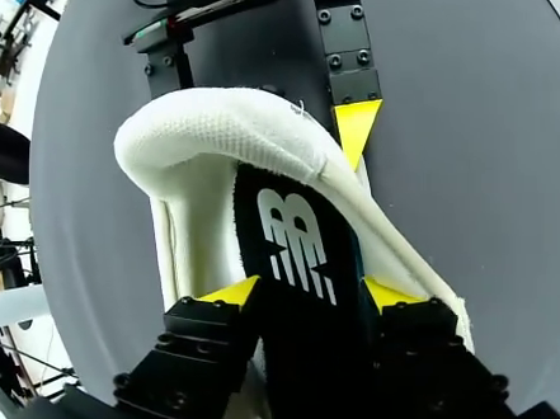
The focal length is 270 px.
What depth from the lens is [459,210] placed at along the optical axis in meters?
0.14

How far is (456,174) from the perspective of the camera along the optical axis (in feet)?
0.44

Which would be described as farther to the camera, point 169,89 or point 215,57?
point 215,57

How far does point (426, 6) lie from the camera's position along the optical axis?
13.3cm

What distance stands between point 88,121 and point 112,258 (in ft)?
0.46

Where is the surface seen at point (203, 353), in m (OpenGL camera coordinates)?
(-0.025, -0.045, -0.073)

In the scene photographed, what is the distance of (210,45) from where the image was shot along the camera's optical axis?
17.5cm

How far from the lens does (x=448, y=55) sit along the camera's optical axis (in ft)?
0.43

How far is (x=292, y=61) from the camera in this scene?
159 mm

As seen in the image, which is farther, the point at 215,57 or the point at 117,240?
the point at 117,240

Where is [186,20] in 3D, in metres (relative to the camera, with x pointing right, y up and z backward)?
(-0.052, 0.094, -0.106)

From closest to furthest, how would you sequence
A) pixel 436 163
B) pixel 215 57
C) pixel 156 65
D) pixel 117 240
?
pixel 156 65 → pixel 436 163 → pixel 215 57 → pixel 117 240

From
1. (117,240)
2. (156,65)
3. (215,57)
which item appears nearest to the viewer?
(156,65)

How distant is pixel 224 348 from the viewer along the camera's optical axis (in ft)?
0.25

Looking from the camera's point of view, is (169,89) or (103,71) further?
(103,71)

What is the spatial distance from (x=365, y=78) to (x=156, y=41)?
103 mm

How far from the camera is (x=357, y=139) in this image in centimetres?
10.8

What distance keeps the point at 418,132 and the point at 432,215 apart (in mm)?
51

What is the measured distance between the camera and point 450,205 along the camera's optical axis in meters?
0.14

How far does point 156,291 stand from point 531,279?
0.28 m

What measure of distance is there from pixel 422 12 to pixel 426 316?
198mm

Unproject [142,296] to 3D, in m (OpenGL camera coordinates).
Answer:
(-0.114, -0.073, -0.192)

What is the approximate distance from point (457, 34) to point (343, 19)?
0.391 feet
